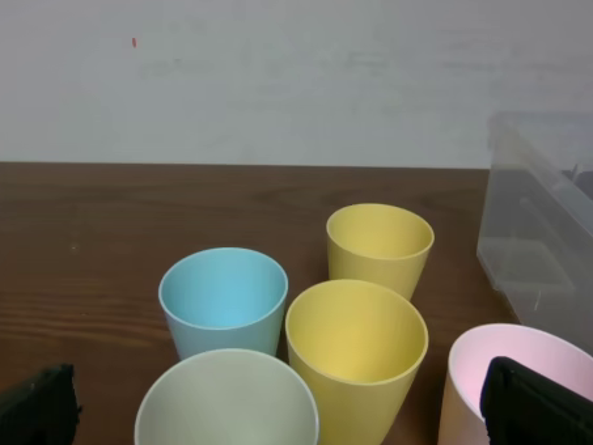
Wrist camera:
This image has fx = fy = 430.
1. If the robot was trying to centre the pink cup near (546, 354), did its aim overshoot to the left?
yes
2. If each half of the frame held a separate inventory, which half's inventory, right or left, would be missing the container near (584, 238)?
left
